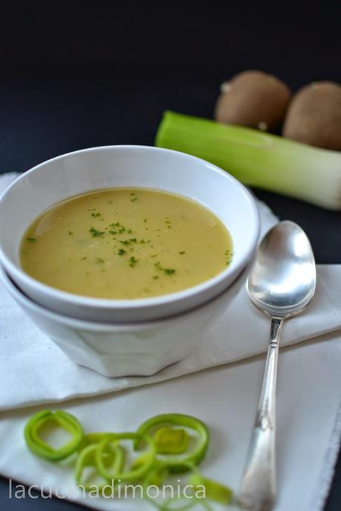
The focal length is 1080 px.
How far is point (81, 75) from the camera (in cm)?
97.7
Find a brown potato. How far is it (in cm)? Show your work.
Pixel: (253, 101)
Edges: (216, 104), (290, 97)
Apparent size = sqrt((290 - 216)^2 + (104 - 97)^2) = 74 px
True size: about 6.0 cm
Depth = focal length * true size / apparent size = 1080 * 6.0 / 74 = 87.6 cm
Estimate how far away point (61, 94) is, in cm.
94.4
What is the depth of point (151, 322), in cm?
56.2
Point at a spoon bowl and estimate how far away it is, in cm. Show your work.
Pixel: (283, 272)
Edges: (276, 316), (290, 221)
Apparent size = sqrt((290 - 276)^2 + (316 - 221)^2) = 96 px
True size: about 5.9 cm
Depth = focal length * true size / apparent size = 1080 * 5.9 / 96 = 66.4 cm
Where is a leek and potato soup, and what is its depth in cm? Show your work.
Pixel: (125, 244)
Edges: (20, 247), (230, 241)
Apparent size = sqrt((230 - 20)^2 + (247 - 241)^2) = 210 px
True size: about 12.2 cm
Depth = focal length * true size / apparent size = 1080 * 12.2 / 210 = 62.7 cm
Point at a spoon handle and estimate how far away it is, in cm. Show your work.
Pixel: (263, 438)
Edges: (254, 510), (276, 318)
Apparent size = sqrt((276 - 254)^2 + (510 - 318)^2) = 193 px
True size: about 10.0 cm
Depth = focal length * true size / apparent size = 1080 * 10.0 / 193 = 56.0 cm
